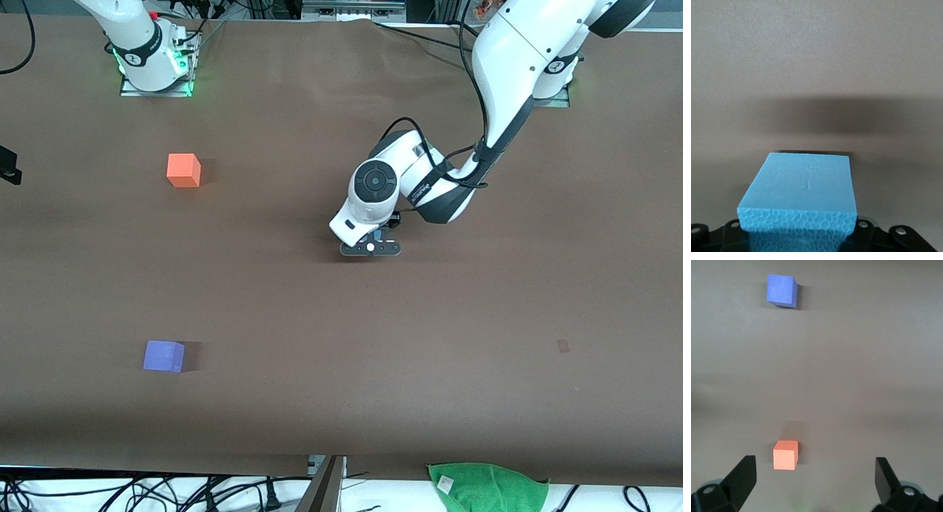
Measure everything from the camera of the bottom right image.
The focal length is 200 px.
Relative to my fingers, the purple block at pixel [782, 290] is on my left.
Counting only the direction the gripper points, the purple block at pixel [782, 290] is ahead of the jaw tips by 349 millimeters.
